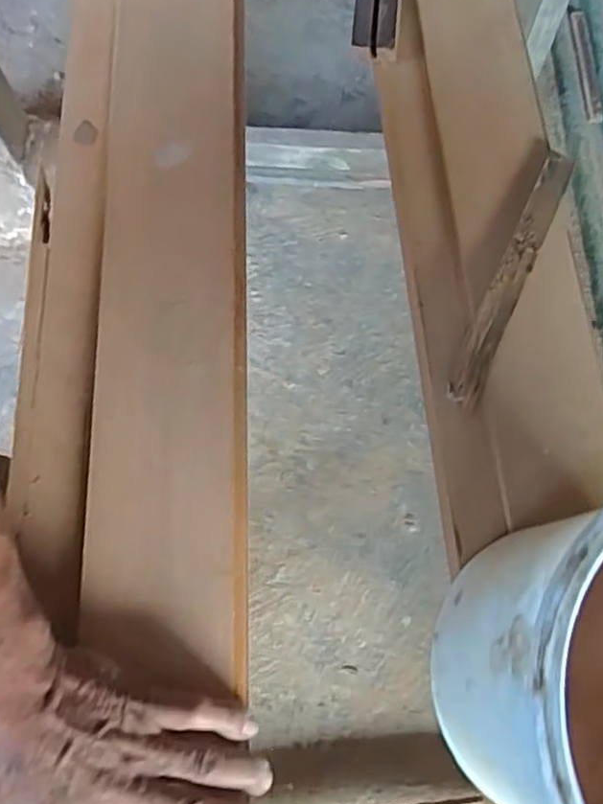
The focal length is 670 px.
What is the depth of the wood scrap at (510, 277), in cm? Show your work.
Endpoints: (561, 153), (457, 403)
True size: about 20.2 cm
Apparent size = sqrt((561 - 457)^2 + (403 - 153)^2) = 271 px
Distance = focal length * true size / apparent size = 670 * 20.2 / 271 = 49.9 cm
